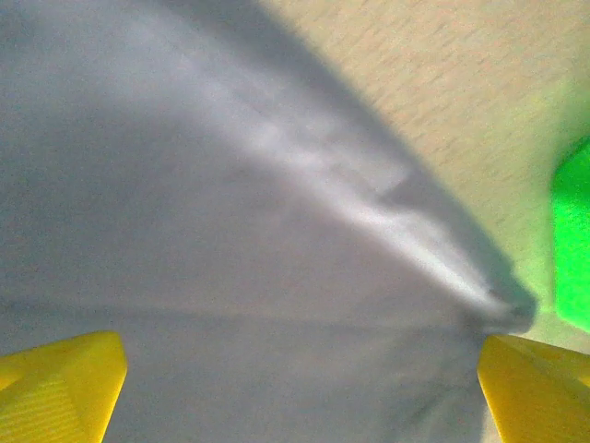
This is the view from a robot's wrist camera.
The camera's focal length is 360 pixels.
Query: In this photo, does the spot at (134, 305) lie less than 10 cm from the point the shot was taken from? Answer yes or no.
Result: No
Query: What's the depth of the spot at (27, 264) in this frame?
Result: 13 cm
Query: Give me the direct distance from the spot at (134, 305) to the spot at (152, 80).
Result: 10 cm
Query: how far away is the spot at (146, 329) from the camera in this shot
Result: 16 cm
